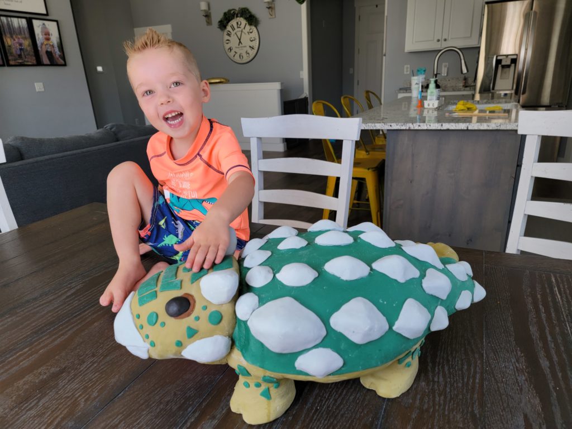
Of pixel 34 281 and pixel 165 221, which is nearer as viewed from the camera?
pixel 34 281

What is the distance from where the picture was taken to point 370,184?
7.35 ft

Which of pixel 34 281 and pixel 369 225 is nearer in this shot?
pixel 369 225

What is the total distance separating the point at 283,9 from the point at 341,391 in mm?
6354

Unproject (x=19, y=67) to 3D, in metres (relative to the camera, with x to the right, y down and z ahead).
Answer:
(-3.40, -1.88, 4.62)

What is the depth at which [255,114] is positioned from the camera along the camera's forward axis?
5.53 meters

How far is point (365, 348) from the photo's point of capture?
0.37 m

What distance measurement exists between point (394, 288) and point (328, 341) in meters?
0.09

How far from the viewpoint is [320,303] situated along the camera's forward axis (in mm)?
365

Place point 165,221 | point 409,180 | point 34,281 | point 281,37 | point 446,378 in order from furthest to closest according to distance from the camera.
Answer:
1. point 281,37
2. point 409,180
3. point 165,221
4. point 34,281
5. point 446,378

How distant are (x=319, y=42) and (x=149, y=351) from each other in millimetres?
6698

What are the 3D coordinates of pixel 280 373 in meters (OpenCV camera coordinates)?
(-0.01, 0.17, 0.38)

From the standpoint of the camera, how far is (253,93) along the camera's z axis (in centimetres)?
541

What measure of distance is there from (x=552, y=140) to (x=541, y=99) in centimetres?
42

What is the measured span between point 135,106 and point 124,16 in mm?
1623

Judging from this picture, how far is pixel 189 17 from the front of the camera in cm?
647

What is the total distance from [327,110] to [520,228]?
20.3ft

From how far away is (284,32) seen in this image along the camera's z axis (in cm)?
589

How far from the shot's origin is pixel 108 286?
61 centimetres

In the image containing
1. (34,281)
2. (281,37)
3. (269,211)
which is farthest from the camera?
(281,37)

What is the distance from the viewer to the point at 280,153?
5367 mm

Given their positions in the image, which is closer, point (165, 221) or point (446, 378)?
point (446, 378)

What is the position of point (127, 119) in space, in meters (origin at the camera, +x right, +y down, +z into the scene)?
(-3.05, -1.82, 6.94)
